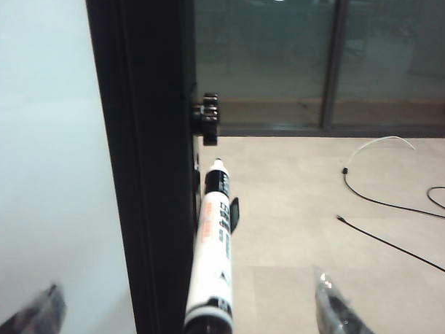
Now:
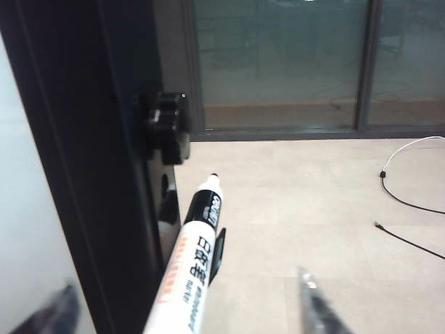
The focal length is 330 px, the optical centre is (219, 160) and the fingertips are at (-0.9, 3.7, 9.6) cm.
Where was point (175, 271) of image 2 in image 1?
[209, 223]
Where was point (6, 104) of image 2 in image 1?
[87, 95]
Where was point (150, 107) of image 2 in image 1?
[195, 103]
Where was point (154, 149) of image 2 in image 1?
[193, 135]
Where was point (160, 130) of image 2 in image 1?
[206, 119]
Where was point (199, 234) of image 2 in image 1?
[220, 200]
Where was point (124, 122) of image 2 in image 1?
[186, 114]
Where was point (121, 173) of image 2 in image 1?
[178, 150]
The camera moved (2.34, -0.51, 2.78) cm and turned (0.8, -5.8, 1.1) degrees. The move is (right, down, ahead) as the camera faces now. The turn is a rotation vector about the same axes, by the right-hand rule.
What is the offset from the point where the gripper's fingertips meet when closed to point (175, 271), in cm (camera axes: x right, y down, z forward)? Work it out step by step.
Same point in image 1: (209, 223)
Lens distortion: small
With the camera's turn undone = (209, 223) rotated by (-0.8, 5.8, -1.1) degrees = (244, 228)
Parallax in x = 244 − 175 = 69 px
Pixels from centre = 244 − 219 = 25 px
Depth = (focal length × move right − pixels from centre × move ahead) ÷ parallax = (330 × 2.34 − 25 × 2.78) ÷ 69 = (772.2 − 69.5) ÷ 69 = 702.7 ÷ 69 = 10.2 cm
Right of the camera = (x − centre x) × depth ÷ focal length = (175 − 219) × 10.2 ÷ 330 = -1.4 cm
Down from the camera = (y − centre y) × depth ÷ focal length = (271 − 160) × 10.2 ÷ 330 = 3.4 cm
Offset = (right, down, depth) − fingertips = (-1.4, 3.4, 10.2) − (-0.9, 3.7, 9.6) = (-0.5, -0.3, 0.6) cm
Between the fingers? maybe
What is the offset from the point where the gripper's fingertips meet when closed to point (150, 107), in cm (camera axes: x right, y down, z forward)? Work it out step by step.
Same point in image 1: (195, 103)
Lens distortion: small
With the camera's turn undone = (195, 103) rotated by (-0.8, 5.8, -1.1) degrees = (227, 108)
Parallax in x = 227 − 150 = 77 px
Pixels from centre = 227 − 219 = 8 px
Depth = (focal length × move right − pixels from centre × move ahead) ÷ parallax = (330 × 2.34 − 8 × 2.78) ÷ 77 = (772.2 − 22.24) ÷ 77 = 749.96 ÷ 77 = 9.7 cm
Right of the camera = (x − centre x) × depth ÷ focal length = (150 − 219) × 9.7 ÷ 330 = -2.0 cm
Down from the camera = (y − centre y) × depth ÷ focal length = (107 − 160) × 9.7 ÷ 330 = -1.6 cm
Offset = (right, down, depth) − fingertips = (-2.0, -1.6, 9.7) − (-0.9, 3.7, 9.6) = (-1.1, -5.3, 0.1) cm
Between the fingers? no
